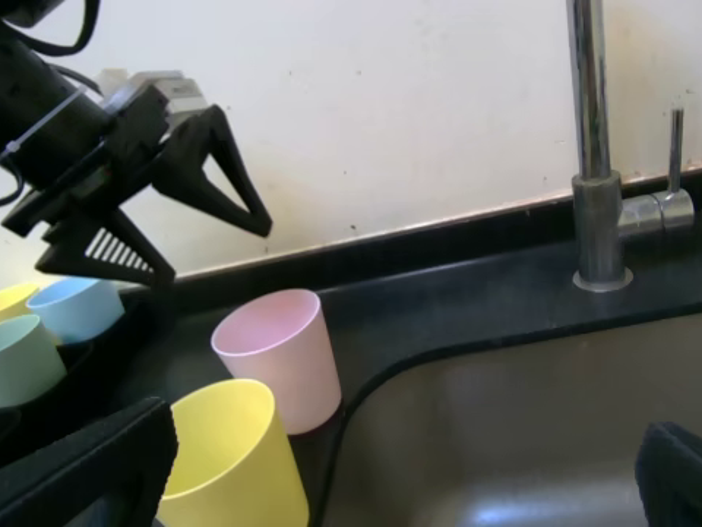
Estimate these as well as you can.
Prompt: Tell me: is the black tray @ 9,434 closer to or farther from the camera than the yellow cup @ 234,480?
Response: Farther.

Prompt: left or right: which way does the yellow cup @ 234,480 go to reach the black tray @ 9,434?
Response: Left.

Prompt: Someone wants to drag the faucet to the yellow cup @ 234,480. Do they drag it right or left in the picture?
Response: Left.

Prompt: The green cup @ 3,366 fixed: must the gripper move left to align with it? Write 1 for yes and 0 for no.
Response: 1

Prompt: Which vertical direction in the image is the faucet from the black tray @ 9,434? Answer up or down.
Response: Up.

Prompt: To be placed on the yellow cup @ 234,480, does the green cup @ 3,366 have to go down or up in the frame?
Response: Down.

Prompt: Does the faucet lie farther from the camera than the yellow cup @ 234,480, or closer to it?
Response: Farther.

